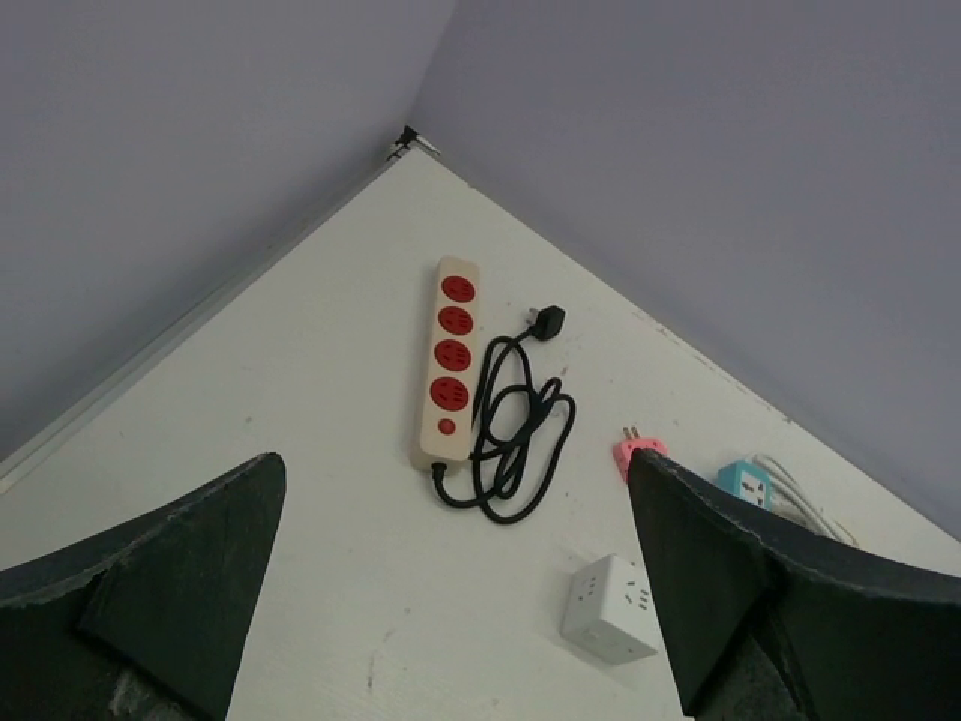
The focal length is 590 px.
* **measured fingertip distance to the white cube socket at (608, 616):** 356 mm
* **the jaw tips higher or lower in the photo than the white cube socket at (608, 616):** higher
